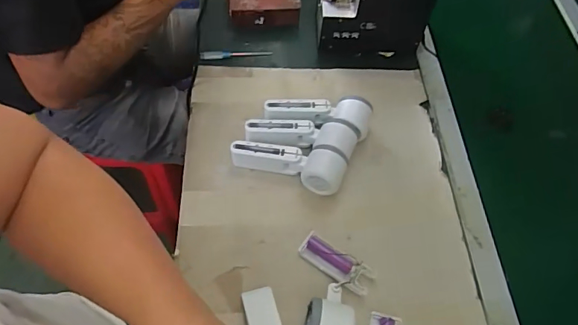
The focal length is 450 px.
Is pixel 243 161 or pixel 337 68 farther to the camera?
pixel 337 68

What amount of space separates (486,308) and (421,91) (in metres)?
0.370

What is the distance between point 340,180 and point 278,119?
5.34 inches

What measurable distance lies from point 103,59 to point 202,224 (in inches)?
10.97

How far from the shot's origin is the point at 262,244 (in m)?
0.617

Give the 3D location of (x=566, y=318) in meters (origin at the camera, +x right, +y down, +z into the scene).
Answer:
(0.428, 0.241, 0.692)

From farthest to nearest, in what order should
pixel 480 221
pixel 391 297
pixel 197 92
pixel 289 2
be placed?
1. pixel 289 2
2. pixel 197 92
3. pixel 480 221
4. pixel 391 297

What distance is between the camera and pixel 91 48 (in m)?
0.643

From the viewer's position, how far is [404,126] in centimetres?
74.2

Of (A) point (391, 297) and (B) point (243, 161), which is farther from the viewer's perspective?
(B) point (243, 161)

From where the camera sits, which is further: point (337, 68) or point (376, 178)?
point (337, 68)

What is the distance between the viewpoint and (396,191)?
68.0 cm

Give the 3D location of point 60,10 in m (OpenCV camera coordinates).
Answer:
(-0.364, -0.241, 0.715)

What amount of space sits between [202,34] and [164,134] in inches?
8.08

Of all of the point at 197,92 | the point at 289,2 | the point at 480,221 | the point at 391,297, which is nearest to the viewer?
the point at 391,297

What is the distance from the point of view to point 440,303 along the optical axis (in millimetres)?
593

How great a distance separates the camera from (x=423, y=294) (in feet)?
1.969

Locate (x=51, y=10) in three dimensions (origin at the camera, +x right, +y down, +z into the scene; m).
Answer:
(-0.376, -0.241, 0.709)

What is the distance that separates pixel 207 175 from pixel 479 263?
0.404 metres

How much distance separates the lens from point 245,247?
61.3cm

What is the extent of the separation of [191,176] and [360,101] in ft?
0.917

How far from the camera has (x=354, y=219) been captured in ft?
2.127

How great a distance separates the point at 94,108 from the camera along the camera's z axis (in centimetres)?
87.2
